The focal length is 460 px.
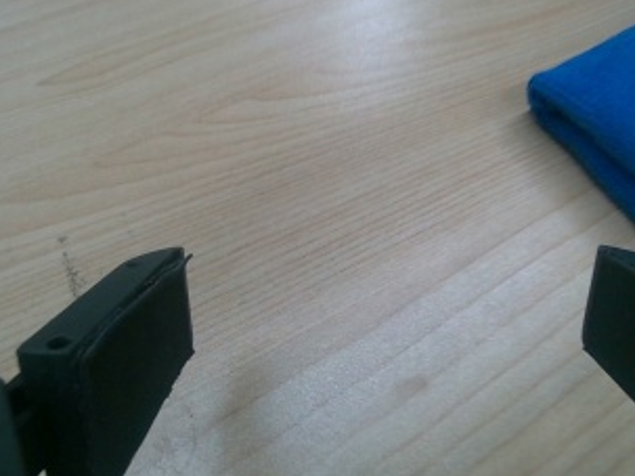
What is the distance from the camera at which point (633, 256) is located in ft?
0.275

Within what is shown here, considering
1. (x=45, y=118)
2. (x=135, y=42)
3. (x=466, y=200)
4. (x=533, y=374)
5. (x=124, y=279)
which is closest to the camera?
(x=124, y=279)

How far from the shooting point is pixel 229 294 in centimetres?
14.0

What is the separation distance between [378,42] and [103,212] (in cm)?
13.1

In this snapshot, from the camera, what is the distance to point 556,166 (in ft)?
0.518

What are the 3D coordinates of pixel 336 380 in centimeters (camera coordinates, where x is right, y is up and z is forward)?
(0.5, -3.9, 12.5)

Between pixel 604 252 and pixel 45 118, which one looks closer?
pixel 604 252

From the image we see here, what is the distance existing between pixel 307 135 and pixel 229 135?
2.9cm

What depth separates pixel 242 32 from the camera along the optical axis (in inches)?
8.04

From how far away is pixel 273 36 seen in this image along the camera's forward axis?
202 millimetres

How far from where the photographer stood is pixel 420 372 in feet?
0.408

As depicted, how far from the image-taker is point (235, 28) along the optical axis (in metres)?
0.206

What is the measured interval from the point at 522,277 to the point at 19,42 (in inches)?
9.04

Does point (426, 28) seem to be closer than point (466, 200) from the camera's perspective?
No

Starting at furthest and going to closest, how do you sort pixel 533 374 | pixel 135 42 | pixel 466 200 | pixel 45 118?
pixel 135 42 > pixel 45 118 > pixel 466 200 > pixel 533 374

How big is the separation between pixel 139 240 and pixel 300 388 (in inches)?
2.84

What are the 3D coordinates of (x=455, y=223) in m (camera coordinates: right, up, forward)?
(0.046, 0.005, 0.148)

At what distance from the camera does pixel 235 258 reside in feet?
0.478

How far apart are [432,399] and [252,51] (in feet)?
0.515

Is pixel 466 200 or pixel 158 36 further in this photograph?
pixel 158 36

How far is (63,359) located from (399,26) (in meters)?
0.193

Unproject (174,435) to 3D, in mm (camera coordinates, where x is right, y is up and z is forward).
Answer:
(-37, -52, 120)

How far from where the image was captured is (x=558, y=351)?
0.411ft
